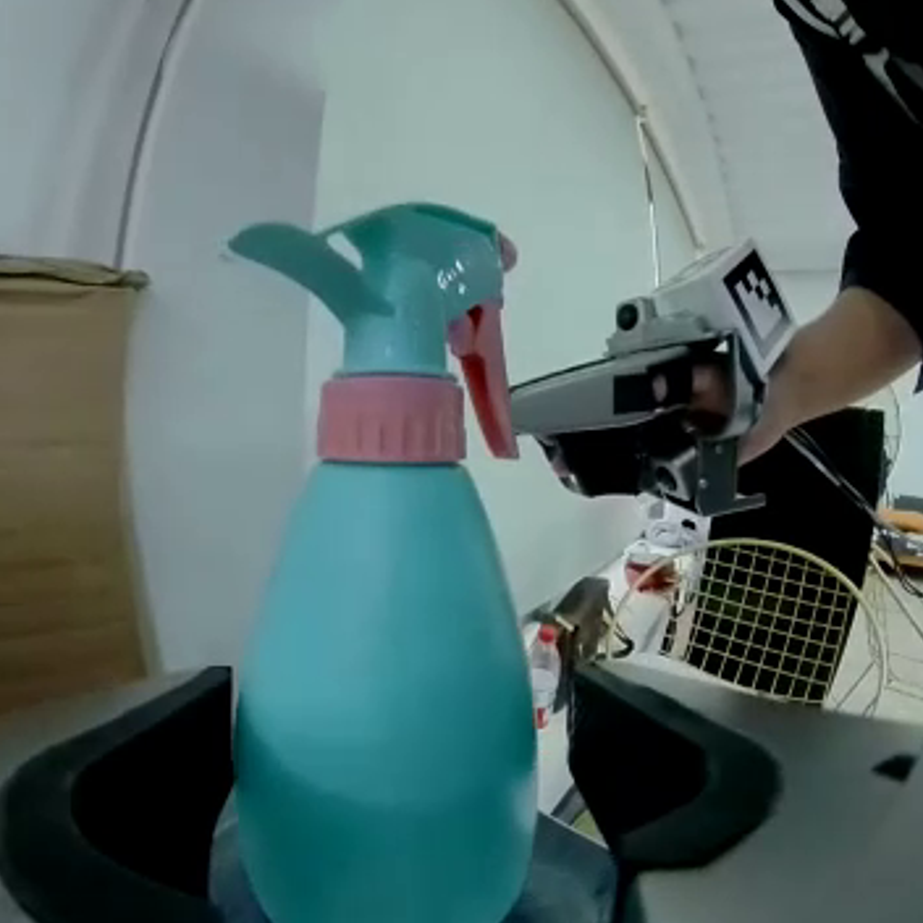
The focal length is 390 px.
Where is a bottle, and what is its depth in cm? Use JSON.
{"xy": [381, 698], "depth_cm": 6.0}
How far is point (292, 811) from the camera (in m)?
0.063
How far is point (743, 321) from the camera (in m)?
0.168
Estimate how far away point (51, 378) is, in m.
0.121
